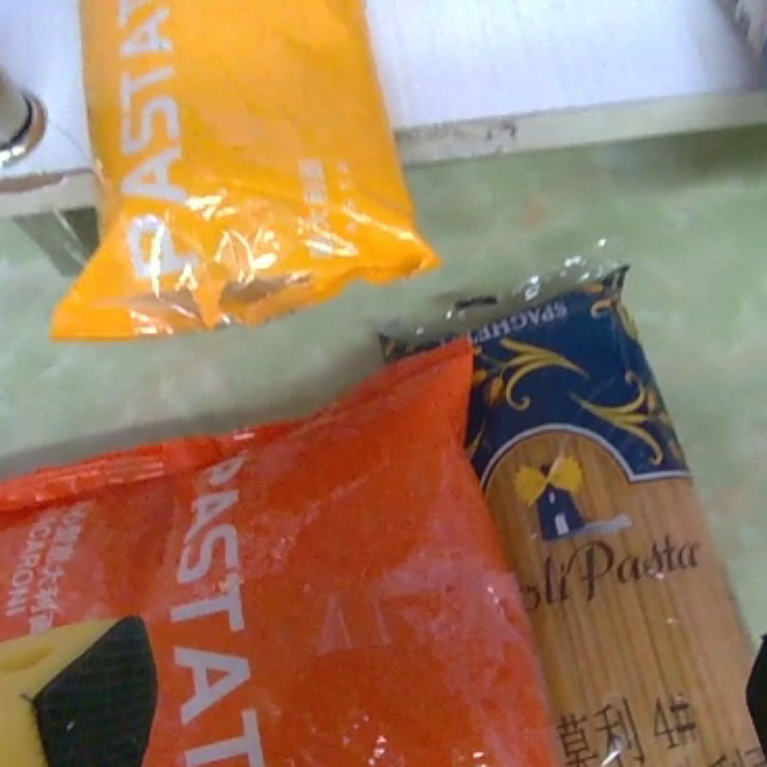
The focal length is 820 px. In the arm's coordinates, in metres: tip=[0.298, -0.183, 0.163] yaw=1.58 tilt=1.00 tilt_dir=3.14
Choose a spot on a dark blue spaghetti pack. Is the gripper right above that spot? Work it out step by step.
Dark blue spaghetti pack: at (615, 547)
Where the gripper would land: (452, 696)
Gap right in the picture ≈ 0.042 m
Gap up in the picture ≈ 0.039 m
Picture right, in the arm's axes = (cos(yaw), sin(yaw)) = (cos(1.58), sin(1.58)) = (-0.009, 1.000)
Picture up, in the arm's axes = (-sin(yaw), cos(yaw)) = (-1.000, -0.009)
Move = gap right × picture right + gap up × picture up = 0.042 × (-0.009, 1.000) + 0.039 × (-1.000, -0.009) = (-0.039, 0.042) m
New position = tip + move = (0.298, -0.183) + (-0.039, 0.042) = (0.259, -0.141) m
Distance to move = √((-0.039)² + 0.042²) = 0.057 m
Lined up (within 0.02 m)? 0.057 ≥ 0.02, so no
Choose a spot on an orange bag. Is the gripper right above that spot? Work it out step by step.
Orange bag: at (324, 628)
Where the gripper would land: (452, 696)
Gap right in the picture ≈ -0.028 m
Gap up in the picture ≈ 0.012 m
Picture right, in the arm's axes = (cos(yaw), sin(yaw)) = (cos(1.58), sin(1.58)) = (-0.009, 1.000)
Picture up, in the arm's axes = (-sin(yaw), cos(yaw)) = (-1.000, -0.009)
Move = gap right × picture right + gap up × picture up = -0.028 × (-0.009, 1.000) + 0.012 × (-1.000, -0.009) = (-0.012, -0.028) m
New position = tip + move = (0.298, -0.183) + (-0.012, -0.028) = (0.286, -0.211) m
Distance to move = √((-0.012)² + (-0.028)²) = 0.030 m
Lined up (within 0.02 m)? 0.030 ≥ 0.02, so no
